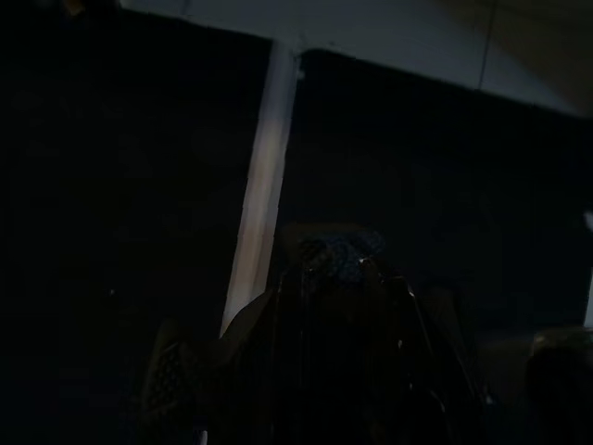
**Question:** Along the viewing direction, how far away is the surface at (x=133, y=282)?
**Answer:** 662 mm.

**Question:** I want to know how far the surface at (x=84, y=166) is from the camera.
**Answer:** 668 mm.

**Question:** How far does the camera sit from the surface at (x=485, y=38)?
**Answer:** 757 mm.

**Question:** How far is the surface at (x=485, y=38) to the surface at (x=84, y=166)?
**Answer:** 815 mm.

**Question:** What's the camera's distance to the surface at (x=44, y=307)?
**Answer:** 646 mm.

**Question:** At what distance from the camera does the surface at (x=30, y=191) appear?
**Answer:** 656 mm.

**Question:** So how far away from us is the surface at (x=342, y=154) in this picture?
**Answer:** 707 mm.

